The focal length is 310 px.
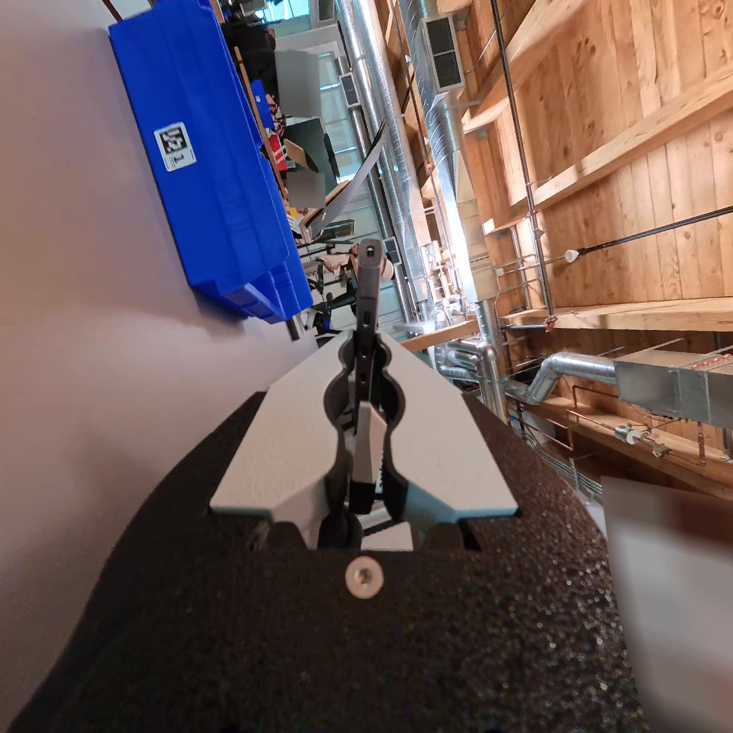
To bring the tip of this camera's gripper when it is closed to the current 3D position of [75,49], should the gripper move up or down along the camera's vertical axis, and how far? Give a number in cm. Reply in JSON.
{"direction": "up", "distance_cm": 22.5}

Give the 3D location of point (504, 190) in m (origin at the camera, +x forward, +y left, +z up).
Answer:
(3.955, -1.775, 2.266)

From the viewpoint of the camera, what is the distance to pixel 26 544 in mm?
106

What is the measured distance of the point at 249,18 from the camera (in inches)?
119.74

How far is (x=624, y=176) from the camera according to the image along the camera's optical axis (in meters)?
2.509

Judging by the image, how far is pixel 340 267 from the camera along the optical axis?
3236 millimetres

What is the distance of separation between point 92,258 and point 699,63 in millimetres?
3289

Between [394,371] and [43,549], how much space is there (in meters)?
0.142

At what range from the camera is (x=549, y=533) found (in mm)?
60

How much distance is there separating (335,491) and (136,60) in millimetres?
448

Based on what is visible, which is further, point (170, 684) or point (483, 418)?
point (483, 418)

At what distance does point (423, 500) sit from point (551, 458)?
4437 mm

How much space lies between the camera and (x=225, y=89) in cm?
29.2

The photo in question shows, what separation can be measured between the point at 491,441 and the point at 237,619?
0.211 feet

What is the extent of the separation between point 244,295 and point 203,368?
0.293 ft

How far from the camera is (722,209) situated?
1951mm

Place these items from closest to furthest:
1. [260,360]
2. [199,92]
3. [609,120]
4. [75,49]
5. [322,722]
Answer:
1. [322,722]
2. [75,49]
3. [199,92]
4. [260,360]
5. [609,120]

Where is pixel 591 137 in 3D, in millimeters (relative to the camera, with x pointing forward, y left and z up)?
(2670, -1950, 1987)

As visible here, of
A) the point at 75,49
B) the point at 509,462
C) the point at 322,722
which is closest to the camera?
the point at 322,722

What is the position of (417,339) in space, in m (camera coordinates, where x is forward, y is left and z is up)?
(4.230, -0.696, 0.370)

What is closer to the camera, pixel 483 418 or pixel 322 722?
pixel 322 722

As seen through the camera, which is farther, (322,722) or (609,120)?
(609,120)

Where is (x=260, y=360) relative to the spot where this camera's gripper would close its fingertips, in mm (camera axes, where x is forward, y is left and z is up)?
(322, 164, -5)

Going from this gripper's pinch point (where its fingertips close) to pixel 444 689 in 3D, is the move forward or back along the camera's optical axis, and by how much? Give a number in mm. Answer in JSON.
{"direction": "back", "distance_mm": 113}

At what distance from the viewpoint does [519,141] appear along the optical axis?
2.693m

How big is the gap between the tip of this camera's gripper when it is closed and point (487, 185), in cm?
490.8

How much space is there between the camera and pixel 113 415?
161mm
